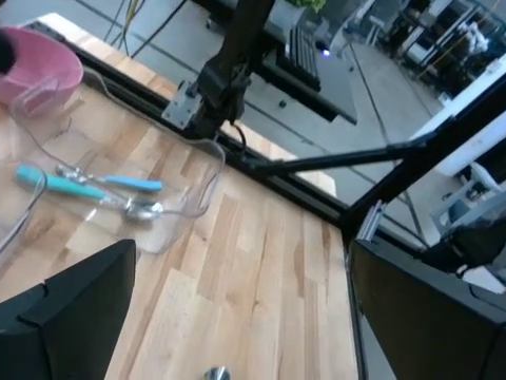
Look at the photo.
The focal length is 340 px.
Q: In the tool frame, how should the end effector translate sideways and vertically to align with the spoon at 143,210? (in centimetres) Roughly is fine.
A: left 11 cm, down 14 cm
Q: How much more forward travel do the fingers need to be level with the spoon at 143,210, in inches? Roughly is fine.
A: around 14 in
